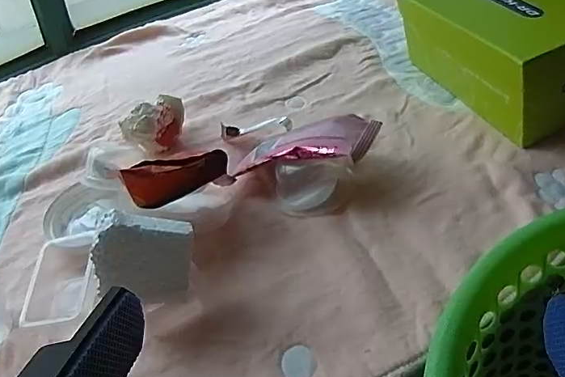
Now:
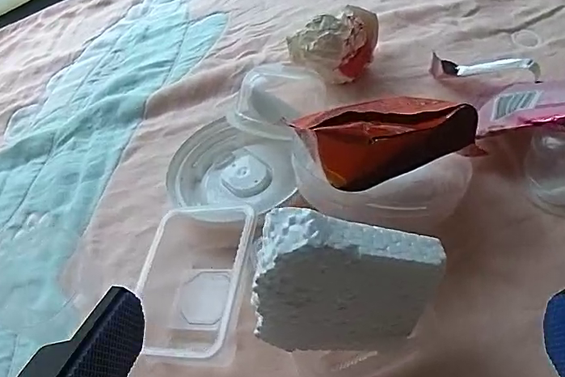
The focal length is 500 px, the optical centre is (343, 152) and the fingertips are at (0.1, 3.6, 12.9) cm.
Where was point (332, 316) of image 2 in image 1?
[136, 276]
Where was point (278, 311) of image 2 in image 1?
[105, 273]
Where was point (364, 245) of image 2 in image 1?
[143, 224]
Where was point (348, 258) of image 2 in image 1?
[135, 233]
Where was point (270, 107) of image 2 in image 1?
[107, 169]
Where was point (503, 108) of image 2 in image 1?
[258, 152]
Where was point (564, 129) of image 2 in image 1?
[294, 159]
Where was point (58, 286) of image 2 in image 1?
out of view
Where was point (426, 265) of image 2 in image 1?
[180, 235]
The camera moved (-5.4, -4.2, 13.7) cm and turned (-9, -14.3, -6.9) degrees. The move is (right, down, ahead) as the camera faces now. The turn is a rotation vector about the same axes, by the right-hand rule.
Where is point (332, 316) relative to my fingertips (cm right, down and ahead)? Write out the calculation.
Same point in image 1: (136, 276)
Lens distortion: significant, but it mostly cancels in the depth
Without the rotation = (136, 276) rotated by (9, 14.3, 6.9) degrees = (266, 173)
Parallax in y = 173 − 316 = -143 px
Pixels from centre = 173 − 152 = 21 px
Depth = (focal length × move down − pixels from centre × move ahead) / parallax = (500 × (-4.2) − 21 × 13.7) / (-143) = (-2100 − 287.7) / (-143) = -2387.7 / (-143) = 16.7 cm
Right of the camera ≈ -0.4 cm
Down from the camera ≈ 5.7 cm
Offset = (right, down, depth) − fingertips = (-0.4, 5.7, 16.7) − (0.1, 3.6, 12.9) = (-0.5, 2.1, 3.8) cm
Between the fingers? no
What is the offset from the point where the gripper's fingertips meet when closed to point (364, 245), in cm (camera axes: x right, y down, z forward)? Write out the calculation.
Same point in image 1: (143, 224)
Lens distortion: significant, but it mostly cancels in the depth
Without the rotation = (143, 224) rotated by (9, 14.3, 6.9) degrees = (276, 127)
Parallax in y = 127 − 245 = -118 px
Pixels from centre = 127 − 152 = -25 px
Depth = (focal length × move down − pixels from centre × move ahead) / parallax = (500 × (-4.2) − (-25) × 13.7) / (-118) = (-2100 − (-342.5)) / (-118) = -1757.5 / (-118) = 14.9 cm
Right of the camera = (x − centre x) × depth / focal length = (364 − 343) × 14.9 / 500 = 0.6 cm
Down from the camera = (y − centre y) × depth / focal length = (245 − 152) × 14.9 / 500 = 2.8 cm
Offset = (right, down, depth) − fingertips = (0.6, 2.8, 14.9) − (0.1, 3.6, 12.9) = (0.5, -0.8, 2.0) cm
Between the fingers? no
